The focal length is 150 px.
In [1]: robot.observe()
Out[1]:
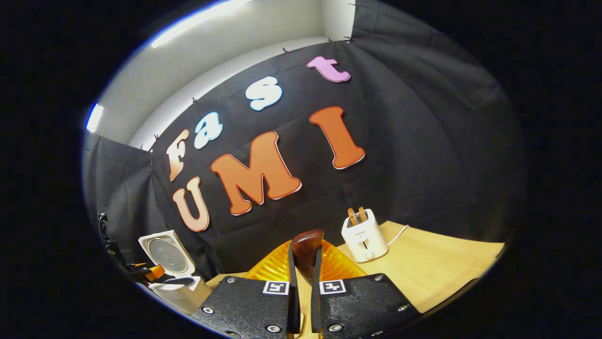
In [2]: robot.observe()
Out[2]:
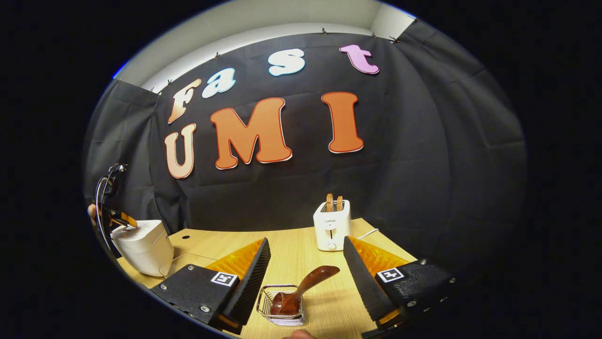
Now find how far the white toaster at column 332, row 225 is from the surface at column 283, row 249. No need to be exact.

around 22 cm

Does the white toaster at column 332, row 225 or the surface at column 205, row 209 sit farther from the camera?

the surface at column 205, row 209

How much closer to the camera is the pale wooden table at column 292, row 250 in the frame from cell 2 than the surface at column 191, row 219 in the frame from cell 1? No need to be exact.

17 cm

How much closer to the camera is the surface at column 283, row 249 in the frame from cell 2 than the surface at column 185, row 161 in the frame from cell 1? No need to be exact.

19 cm

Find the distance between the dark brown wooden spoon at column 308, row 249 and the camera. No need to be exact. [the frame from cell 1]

around 11 cm

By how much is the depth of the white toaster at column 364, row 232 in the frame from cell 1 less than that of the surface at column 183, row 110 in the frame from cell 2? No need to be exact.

19 cm

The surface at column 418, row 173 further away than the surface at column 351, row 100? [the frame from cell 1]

no

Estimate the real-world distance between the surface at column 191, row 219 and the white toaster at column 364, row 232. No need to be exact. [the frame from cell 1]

around 87 cm

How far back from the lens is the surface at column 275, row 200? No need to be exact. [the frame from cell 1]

around 63 cm

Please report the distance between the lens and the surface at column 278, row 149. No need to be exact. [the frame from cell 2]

around 61 cm

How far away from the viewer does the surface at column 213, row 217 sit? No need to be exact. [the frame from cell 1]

around 64 cm

